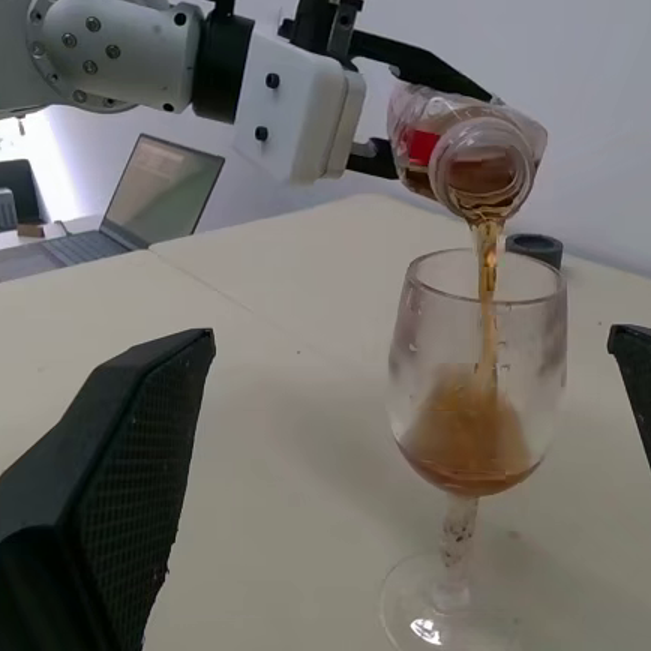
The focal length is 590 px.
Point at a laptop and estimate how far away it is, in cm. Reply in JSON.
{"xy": [167, 185], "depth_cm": 91.1}
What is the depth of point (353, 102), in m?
0.207
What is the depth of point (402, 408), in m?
0.220
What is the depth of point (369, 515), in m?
0.322
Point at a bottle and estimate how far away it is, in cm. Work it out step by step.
Position in the image: (467, 152)
Edge pixels: (430, 197), (484, 102)
Size in the image = √((484 − 430)² + (197 − 102)²) = 109 px
Physical size ≈ 4.1 cm
Distance = focal length × physical size ÷ size in the image = 590 × 4.1 ÷ 109 = 22.2 cm
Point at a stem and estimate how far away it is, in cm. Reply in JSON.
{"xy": [453, 597], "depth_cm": 27.6}
